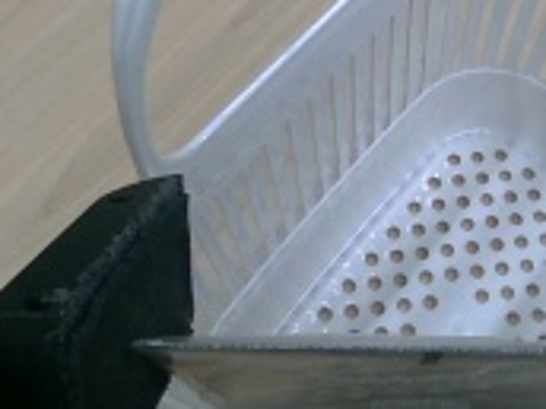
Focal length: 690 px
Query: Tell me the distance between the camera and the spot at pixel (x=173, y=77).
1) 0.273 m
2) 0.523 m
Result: 1) 0.273 m
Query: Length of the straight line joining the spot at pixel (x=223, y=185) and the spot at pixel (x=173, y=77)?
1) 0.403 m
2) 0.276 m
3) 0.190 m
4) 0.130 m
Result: 4) 0.130 m
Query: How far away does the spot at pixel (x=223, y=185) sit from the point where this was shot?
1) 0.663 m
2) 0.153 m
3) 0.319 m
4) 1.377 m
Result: 2) 0.153 m
